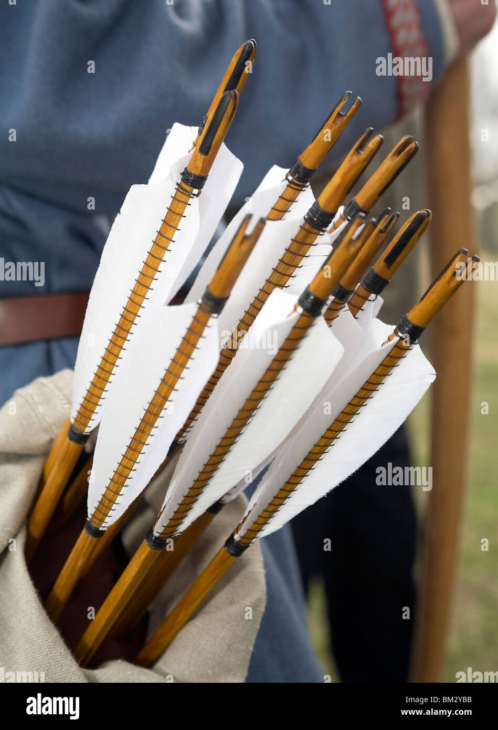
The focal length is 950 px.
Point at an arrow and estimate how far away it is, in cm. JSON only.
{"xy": [124, 321], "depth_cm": 44.3}
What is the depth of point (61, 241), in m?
0.591
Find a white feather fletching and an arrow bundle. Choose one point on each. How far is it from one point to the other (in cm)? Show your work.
White feather fletching: at (138, 244), depth ≈ 44.3 cm
Arrow bundle: at (232, 356), depth ≈ 44.4 cm
Difference across the image ≈ 6.8 cm
Depth difference = 44.4 - 44.3 = 0.1 cm
Distance = √(difference across the image² + depth difference²) = √(6.8² + 0.1²) = 6.8 cm
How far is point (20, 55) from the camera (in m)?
0.555
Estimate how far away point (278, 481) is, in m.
0.461
